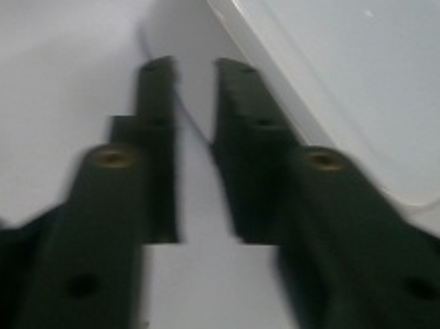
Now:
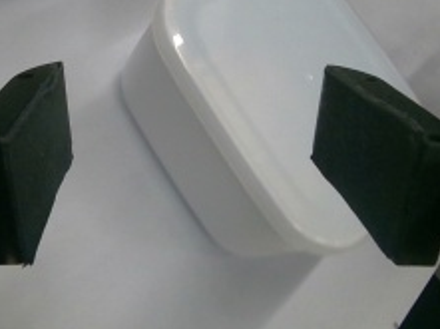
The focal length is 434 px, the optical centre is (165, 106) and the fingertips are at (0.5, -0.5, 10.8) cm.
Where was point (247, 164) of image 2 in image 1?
[308, 110]
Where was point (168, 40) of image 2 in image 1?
out of view
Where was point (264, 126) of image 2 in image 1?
[324, 68]
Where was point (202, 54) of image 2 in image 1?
out of view
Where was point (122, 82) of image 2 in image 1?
[145, 32]
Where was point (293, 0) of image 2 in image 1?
out of view
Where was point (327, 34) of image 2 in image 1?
out of view
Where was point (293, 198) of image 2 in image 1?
[364, 148]
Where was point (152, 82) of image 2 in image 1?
[186, 21]
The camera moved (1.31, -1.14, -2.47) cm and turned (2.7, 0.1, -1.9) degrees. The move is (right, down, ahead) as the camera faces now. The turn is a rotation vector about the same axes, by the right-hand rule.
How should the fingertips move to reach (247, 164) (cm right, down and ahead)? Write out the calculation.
Match in image 1: (308, 110)
Lens distortion: small
Without the rotation = (308, 110) rotated by (-2.7, -0.1, 1.9) degrees = (307, 135)
Disparity in x = 307 - 247 = 60 px
Pixels from centre = 307 - 165 = 142 px
Depth = (focal length × move right - pixels from centre × move ahead) / disparity = (434 × 1.31 - 142 × (-2.47)) / 60 = (568.54 - (-350.74)) / 60 = 919.28 / 60 = 15.3 cm
Right of the camera = (x - centre x) × depth / focal length = (247 - 165) × 15.3 / 434 = 2.9 cm
Down from the camera = (y - centre y) × depth / focal length = (164 - 106) × 15.3 / 434 = 2.0 cm
From the fingertips = (right, down, depth) - fingertips = (2.9, 2.0, 15.3) - (0.5, -0.5, 10.8) = (2.4, 2.5, 4.5) cm
Would closing now pinch that exact spot? no
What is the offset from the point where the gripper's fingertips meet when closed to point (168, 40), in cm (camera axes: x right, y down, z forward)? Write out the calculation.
Match in image 1: out of view, so can't triangulate
Depth by eye ≈ 16.0 cm
Right of the camera = (x - centre x) × depth / focal length = (168 - 165) × 16.0 / 434 = 0.1 cm
Down from the camera = (y - centre y) × depth / focal length = (40 - 106) × 16.0 / 434 = -2.4 cm
From the fingertips = (right, down, depth) - fingertips = (0.1, -2.4, 16.0) - (0.5, -0.5, 10.8) = (-0.4, -1.9, 5.2) cm
Would closing now pinch that exact spot? no
